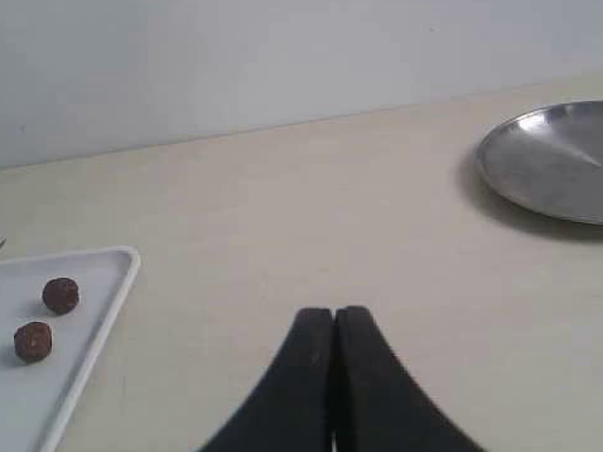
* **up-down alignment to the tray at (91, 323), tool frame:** Down 17.1 centimetres.
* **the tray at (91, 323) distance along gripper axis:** 27.4 centimetres.
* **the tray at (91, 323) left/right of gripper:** Left.
